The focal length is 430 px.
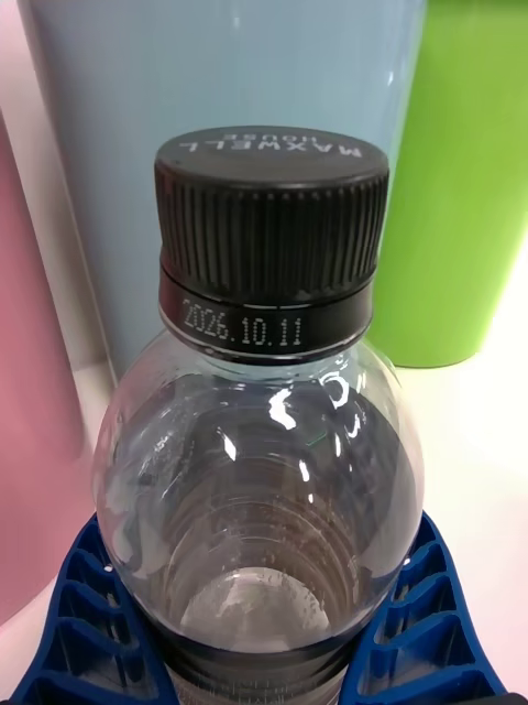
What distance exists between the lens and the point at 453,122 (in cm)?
23.4

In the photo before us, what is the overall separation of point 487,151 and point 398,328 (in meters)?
0.123

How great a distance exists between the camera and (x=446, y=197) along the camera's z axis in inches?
10.16

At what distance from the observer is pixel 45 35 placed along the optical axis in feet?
0.458

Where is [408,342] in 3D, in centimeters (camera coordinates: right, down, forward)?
(10.8, -0.9, 32.0)

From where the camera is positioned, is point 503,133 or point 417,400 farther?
point 417,400

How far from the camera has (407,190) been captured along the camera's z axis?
0.259 metres

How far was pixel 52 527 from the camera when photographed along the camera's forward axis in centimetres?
19.0

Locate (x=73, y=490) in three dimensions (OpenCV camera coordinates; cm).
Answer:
(-8.8, 6.3, 20.0)

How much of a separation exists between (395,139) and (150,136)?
9.9 cm

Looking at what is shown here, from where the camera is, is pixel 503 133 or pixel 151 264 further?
pixel 503 133

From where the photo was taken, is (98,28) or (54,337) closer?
(98,28)

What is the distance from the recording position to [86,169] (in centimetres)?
16.1

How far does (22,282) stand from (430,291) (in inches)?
9.67

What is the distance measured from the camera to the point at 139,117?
137 mm

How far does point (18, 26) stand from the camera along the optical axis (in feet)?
0.717

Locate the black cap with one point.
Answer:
(272, 237)

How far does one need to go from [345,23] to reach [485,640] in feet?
0.754
